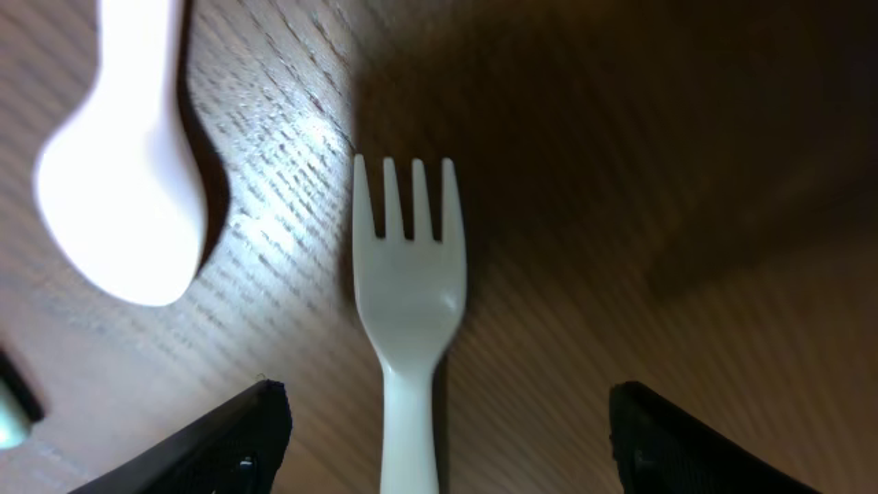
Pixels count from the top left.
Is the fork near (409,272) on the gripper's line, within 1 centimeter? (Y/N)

N

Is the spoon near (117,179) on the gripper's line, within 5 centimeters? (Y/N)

N

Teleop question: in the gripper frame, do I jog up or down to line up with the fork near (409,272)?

up

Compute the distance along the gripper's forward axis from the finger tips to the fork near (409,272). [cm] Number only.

2.1

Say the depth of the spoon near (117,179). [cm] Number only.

9.4

